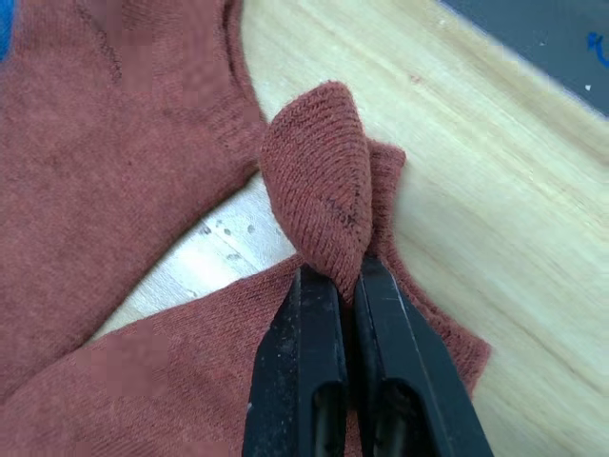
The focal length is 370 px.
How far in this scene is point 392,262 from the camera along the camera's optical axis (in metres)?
0.11

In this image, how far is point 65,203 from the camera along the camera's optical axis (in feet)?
0.35

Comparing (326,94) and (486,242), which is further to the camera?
(486,242)

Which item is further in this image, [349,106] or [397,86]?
[397,86]

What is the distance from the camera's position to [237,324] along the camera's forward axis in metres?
0.10

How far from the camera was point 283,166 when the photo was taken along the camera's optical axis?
8.7 centimetres

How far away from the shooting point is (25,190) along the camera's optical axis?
106 mm

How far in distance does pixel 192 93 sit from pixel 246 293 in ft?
0.19

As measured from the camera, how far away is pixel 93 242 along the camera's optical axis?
10.5 centimetres

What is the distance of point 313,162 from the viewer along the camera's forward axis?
85 mm

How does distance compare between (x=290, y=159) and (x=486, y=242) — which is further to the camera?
(x=486, y=242)

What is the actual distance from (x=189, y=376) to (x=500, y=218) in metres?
0.10

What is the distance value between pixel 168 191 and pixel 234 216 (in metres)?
0.02

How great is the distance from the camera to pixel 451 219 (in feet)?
0.36

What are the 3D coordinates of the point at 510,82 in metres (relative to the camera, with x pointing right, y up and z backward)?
(0.062, 0.044, -0.113)

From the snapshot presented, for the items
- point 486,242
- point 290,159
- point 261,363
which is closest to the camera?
point 261,363

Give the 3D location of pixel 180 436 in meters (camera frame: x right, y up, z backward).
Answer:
(-0.034, -0.057, -0.100)

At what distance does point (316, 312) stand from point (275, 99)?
0.229ft

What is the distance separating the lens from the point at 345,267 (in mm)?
80

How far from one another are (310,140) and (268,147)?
11mm

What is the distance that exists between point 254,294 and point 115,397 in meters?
0.05

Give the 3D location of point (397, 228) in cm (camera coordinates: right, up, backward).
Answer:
(2.7, 0.0, -11.0)

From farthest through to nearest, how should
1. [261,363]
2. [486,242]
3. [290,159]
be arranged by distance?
[486,242] > [290,159] > [261,363]
